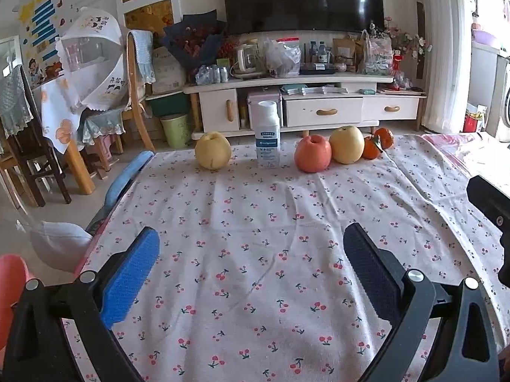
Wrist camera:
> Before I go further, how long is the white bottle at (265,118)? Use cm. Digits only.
13.9
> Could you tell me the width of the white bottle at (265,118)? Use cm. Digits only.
4.8
